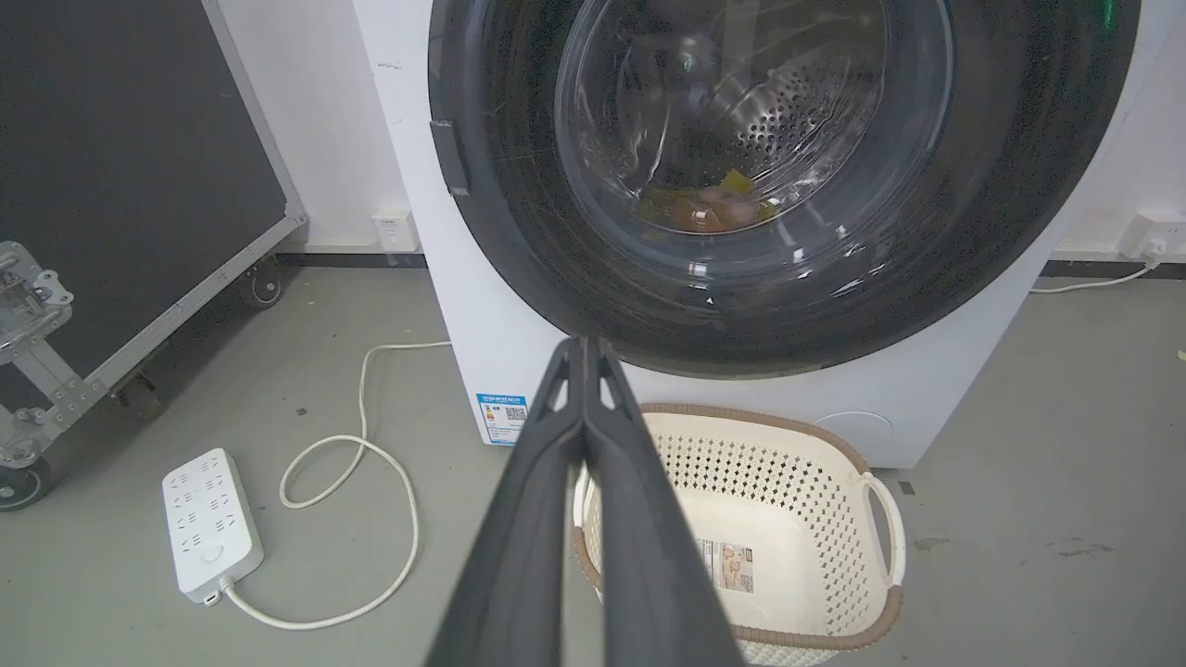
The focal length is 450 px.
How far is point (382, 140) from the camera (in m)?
0.980
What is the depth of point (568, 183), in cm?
42.1
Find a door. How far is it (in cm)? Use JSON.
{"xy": [501, 213], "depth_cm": 40.7}
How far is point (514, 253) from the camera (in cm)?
42.8
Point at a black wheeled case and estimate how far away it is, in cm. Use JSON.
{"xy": [120, 186], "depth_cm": 69.3}
